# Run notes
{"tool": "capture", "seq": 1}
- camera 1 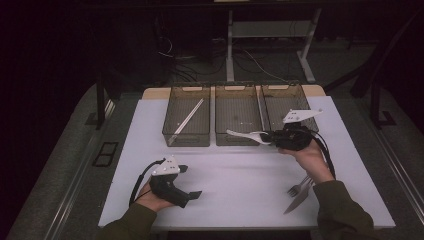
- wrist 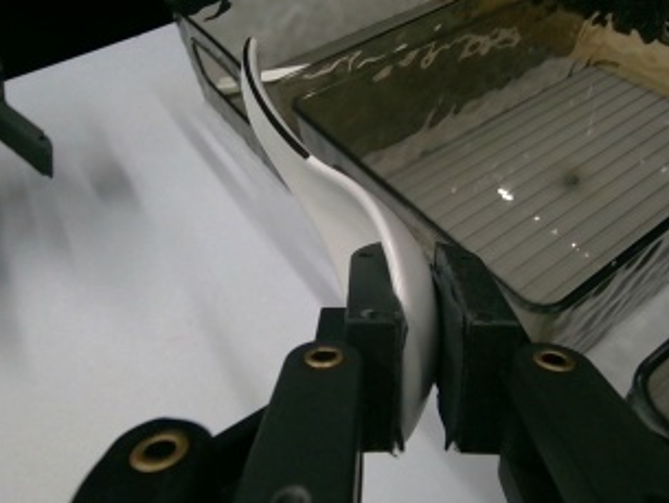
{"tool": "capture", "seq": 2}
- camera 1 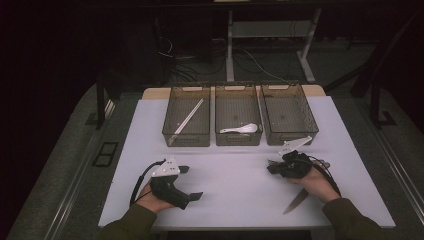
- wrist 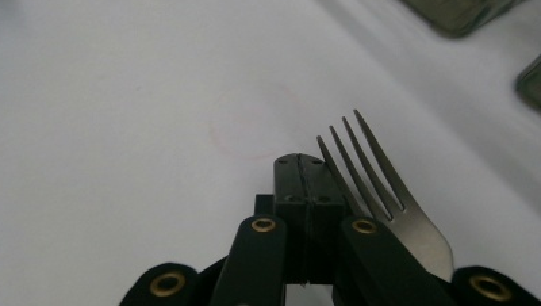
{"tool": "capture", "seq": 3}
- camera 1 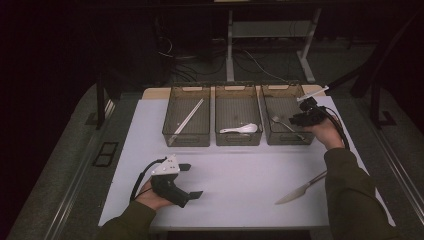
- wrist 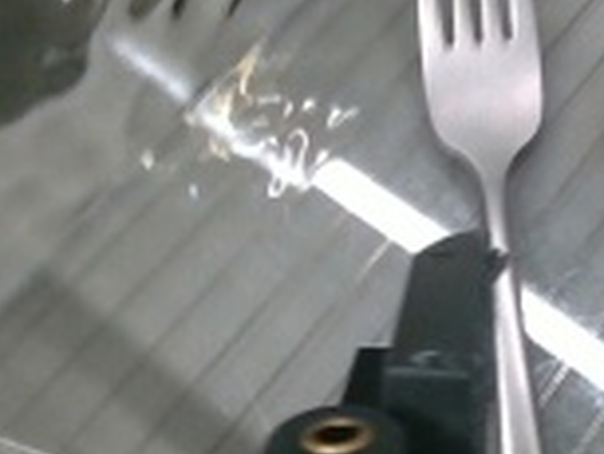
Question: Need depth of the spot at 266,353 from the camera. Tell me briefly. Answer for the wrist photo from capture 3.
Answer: 16.2 centimeters.

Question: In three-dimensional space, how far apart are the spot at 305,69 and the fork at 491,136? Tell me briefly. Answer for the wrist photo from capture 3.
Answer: Somewhere around 4.1 centimeters.

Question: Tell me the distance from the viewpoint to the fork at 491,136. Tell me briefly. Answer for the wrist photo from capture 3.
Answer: Close to 16.9 centimeters.

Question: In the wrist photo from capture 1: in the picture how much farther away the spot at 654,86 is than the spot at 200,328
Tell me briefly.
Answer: 6.7 centimeters more distance.

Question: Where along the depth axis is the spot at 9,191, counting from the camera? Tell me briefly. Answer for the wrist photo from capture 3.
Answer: Estimated at 17.5 centimeters.

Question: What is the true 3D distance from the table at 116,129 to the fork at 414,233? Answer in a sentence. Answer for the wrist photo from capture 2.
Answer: It's about 12.8 centimeters.

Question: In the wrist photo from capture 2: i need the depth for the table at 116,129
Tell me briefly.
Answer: Maybe 13.5 centimeters.

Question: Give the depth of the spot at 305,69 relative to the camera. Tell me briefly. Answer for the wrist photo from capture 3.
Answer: 18.1 centimeters, roughly.

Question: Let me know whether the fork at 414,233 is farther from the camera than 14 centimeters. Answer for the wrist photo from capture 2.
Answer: no

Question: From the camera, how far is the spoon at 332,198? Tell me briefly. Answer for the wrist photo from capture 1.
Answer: Close to 11.2 centimeters.

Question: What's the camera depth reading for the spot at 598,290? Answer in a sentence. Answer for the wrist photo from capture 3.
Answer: It's about 15.7 centimeters away.

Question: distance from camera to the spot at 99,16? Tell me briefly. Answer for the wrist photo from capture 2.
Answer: Estimated at 16.7 centimeters.

